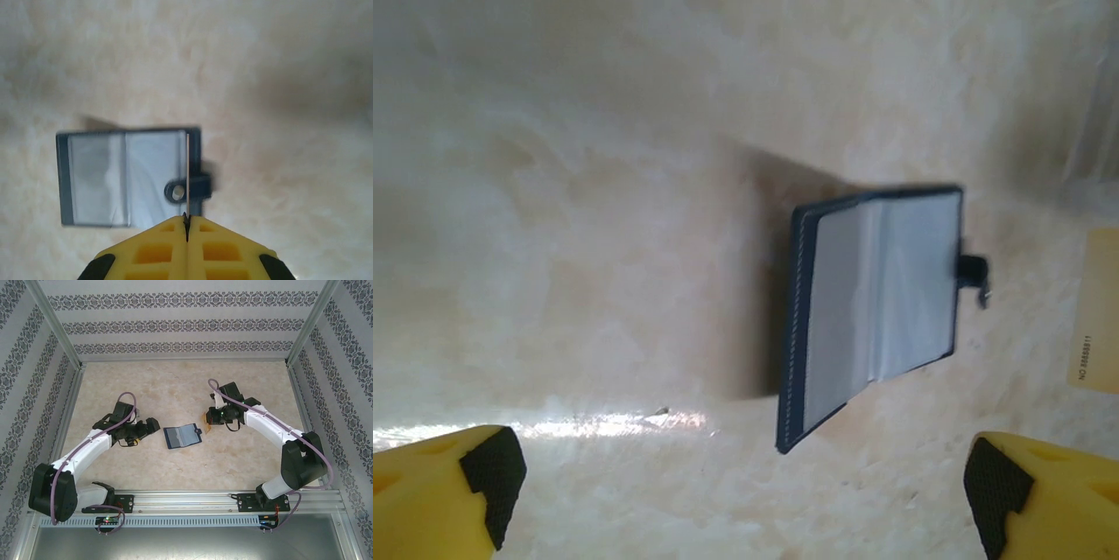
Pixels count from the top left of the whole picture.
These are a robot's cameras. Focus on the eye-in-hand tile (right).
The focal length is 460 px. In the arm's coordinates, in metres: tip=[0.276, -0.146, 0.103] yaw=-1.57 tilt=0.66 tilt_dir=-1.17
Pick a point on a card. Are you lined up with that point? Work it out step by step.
Card: pixel (1103, 309)
Going straight down, the gripper lands at: (598, 334)
Offset right in the image: about 0.227 m
Offset up in the image: about -0.007 m (measured parallel to the ground, though from here the point appears above the landing spot)
Image right, in the arm's axes = (cos(yaw), sin(yaw)) = (cos(-1.57), sin(-1.57)) = (0.001, -1.000)
Image up, in the arm's axes = (-sin(yaw), cos(yaw)) = (1.000, 0.001)
Move = offset right * image right + offset up * image up = 0.227 * (0.001, -1.000) + (-0.007) * (1.000, 0.001) = (-0.007, -0.227) m
New position = tip + move = (0.276, -0.146) + (-0.007, -0.227) = (0.269, -0.373) m
Length of the move = sqrt((-0.007)^2 + (-0.227)^2) = 0.227 m
Lined up (within 0.02 m)? 0.227 >= 0.02, so no
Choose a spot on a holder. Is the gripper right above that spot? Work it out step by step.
Holder: pixel (873, 309)
Going straight down, the gripper lands at: (598, 334)
Offset right in the image: about 0.135 m
Offset up in the image: about -0.008 m (measured parallel to the ground, though from here the point appears above the landing spot)
Image right, in the arm's axes = (cos(yaw), sin(yaw)) = (cos(-1.57), sin(-1.57)) = (0.001, -1.000)
Image up, in the arm's axes = (-sin(yaw), cos(yaw)) = (1.000, 0.001)
Move = offset right * image right + offset up * image up = 0.135 * (0.001, -1.000) + (-0.008) * (1.000, 0.001) = (-0.008, -0.135) m
New position = tip + move = (0.276, -0.146) + (-0.008, -0.135) = (0.268, -0.281) m
Length of the move = sqrt((-0.008)^2 + (-0.135)^2) = 0.135 m
Lined up (within 0.02 m)? 0.135 >= 0.02, so no
